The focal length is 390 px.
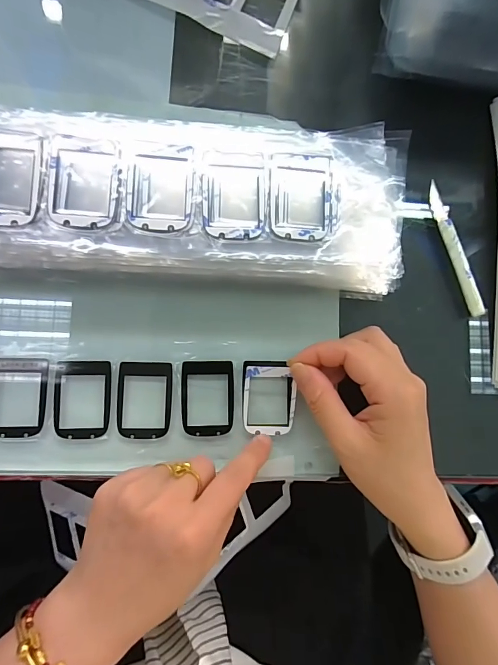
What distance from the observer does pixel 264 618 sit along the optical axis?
0.363 metres

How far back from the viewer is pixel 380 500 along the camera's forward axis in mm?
238

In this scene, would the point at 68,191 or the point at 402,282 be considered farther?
the point at 402,282

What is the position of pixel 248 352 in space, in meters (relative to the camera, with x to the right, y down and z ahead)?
(-0.001, 0.015, 0.281)

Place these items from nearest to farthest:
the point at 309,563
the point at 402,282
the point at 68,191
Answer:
the point at 68,191, the point at 402,282, the point at 309,563

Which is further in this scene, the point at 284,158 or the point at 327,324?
the point at 327,324

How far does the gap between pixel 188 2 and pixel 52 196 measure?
21.2 centimetres

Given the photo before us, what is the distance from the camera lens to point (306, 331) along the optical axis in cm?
28.2

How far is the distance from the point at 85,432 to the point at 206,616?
0.157 m

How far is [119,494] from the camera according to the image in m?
0.217

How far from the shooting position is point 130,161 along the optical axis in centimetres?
22.2

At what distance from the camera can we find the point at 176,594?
21.0 cm

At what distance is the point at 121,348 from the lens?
0.272m

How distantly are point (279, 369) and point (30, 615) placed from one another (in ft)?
0.652

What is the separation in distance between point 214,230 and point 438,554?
23.5cm

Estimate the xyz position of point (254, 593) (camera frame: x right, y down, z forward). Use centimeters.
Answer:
(0.5, 24.2, 36.4)

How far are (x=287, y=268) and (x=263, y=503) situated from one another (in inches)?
7.04

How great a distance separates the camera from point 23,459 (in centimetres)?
25.3

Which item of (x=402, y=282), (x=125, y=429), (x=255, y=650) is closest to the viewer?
(x=125, y=429)

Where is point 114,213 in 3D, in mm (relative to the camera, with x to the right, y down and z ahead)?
(-74, -66, 218)

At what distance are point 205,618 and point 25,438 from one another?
17.5 cm

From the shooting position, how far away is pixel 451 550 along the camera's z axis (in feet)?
0.777

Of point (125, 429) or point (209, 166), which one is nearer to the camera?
point (209, 166)
